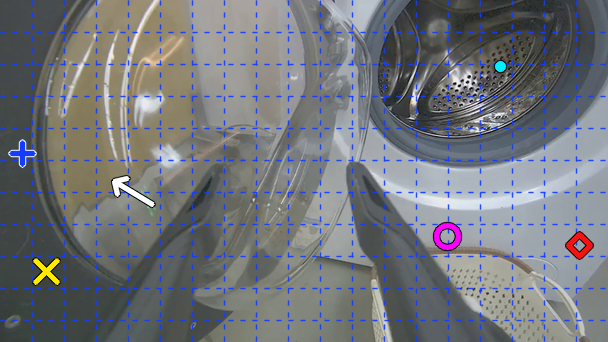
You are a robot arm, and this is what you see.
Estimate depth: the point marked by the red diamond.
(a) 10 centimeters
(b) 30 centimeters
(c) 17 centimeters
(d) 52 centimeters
(d)
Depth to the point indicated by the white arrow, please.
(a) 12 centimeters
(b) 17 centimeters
(b)
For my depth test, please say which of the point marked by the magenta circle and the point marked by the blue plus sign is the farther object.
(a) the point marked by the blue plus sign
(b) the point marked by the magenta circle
(b)
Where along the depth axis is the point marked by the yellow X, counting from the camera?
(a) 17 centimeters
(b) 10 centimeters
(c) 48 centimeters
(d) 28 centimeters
(a)
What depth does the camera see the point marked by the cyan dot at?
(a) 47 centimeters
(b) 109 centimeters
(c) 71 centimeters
(c)
